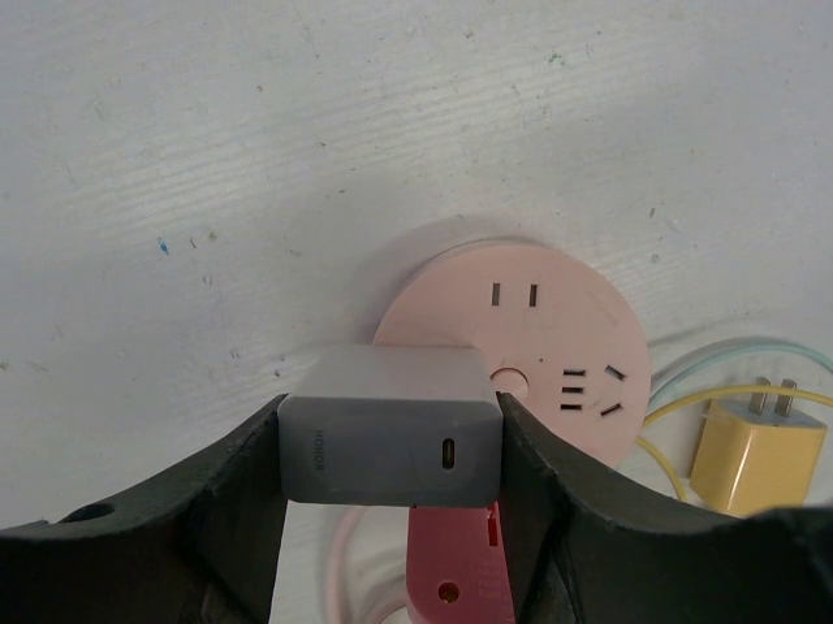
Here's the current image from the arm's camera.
Input: If the picture loses rows of pixels from its top, does the round pink socket outlast the plug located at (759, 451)?
Output: no
Input: In a horizontally flipped print of this photo, which half, right or left, should you tell a friend to check for the plug?
Output: left
Input: Making a two-panel strip of the round pink socket and the plug arranged as they are in the photo, which panel goes on the left, the plug or the round pink socket?
Output: the round pink socket
Input: If a tag for the gripper must sit beside it facing the round pink socket, should it go on the gripper's left or right side?
Output: right
